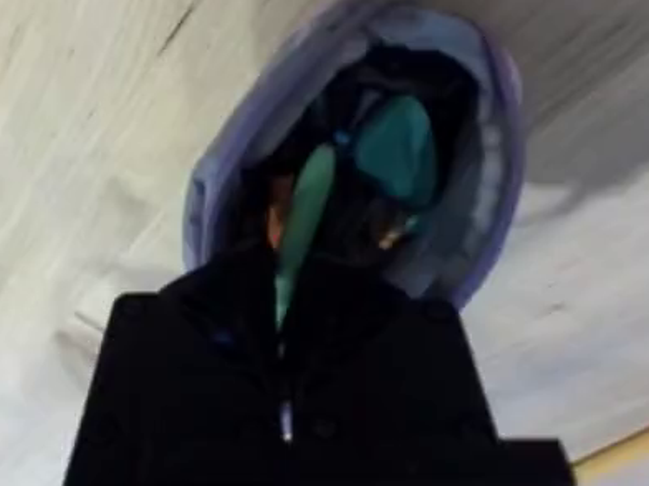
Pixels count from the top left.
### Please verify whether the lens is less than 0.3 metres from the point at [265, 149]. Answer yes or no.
Yes.

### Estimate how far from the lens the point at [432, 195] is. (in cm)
23.3

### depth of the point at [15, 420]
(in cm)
49.6

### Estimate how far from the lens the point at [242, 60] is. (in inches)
9.9

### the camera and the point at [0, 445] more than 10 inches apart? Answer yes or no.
Yes.

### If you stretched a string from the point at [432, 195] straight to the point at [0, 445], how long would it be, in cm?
48.7

